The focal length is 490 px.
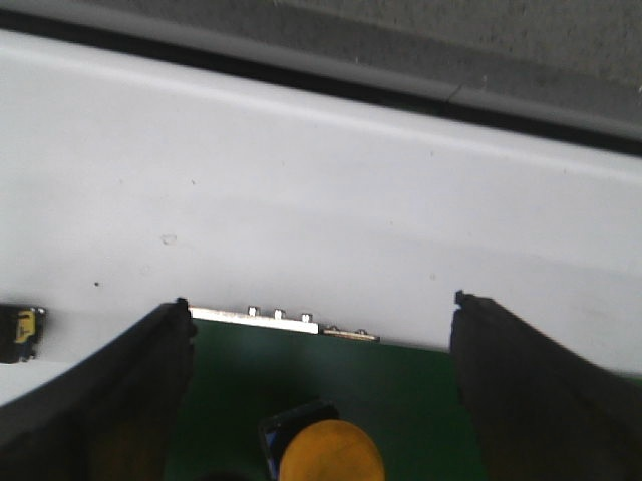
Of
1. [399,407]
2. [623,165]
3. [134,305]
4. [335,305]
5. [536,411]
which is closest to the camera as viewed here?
[536,411]

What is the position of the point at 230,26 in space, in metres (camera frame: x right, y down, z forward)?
(-0.052, -0.108, 0.279)

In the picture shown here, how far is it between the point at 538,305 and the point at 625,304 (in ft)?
0.233

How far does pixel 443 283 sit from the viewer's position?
0.341 meters

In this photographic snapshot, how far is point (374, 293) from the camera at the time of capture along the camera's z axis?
12.92 inches

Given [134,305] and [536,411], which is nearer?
[536,411]

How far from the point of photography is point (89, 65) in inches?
12.74

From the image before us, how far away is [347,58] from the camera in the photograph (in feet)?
0.969

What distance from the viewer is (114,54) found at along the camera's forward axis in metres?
0.328

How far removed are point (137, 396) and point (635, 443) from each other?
7.5 cm

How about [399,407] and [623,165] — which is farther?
[623,165]

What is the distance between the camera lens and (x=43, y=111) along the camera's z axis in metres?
0.312

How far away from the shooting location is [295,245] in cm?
32.5

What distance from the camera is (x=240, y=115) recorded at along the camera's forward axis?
0.337m

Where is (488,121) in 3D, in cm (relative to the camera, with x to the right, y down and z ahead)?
(12.6, -7.3, 37.4)

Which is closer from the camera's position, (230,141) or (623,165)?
(230,141)

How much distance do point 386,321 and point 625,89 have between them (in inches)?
7.90

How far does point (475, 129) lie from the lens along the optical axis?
372 mm

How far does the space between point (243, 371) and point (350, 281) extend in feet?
0.355

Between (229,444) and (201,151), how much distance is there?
0.181 m

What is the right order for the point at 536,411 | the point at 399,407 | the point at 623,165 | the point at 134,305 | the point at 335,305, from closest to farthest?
the point at 536,411 → the point at 399,407 → the point at 134,305 → the point at 335,305 → the point at 623,165

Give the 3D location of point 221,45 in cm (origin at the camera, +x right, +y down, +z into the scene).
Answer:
(-6.4, -11.0, 31.4)

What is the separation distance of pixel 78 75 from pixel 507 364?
0.321 meters
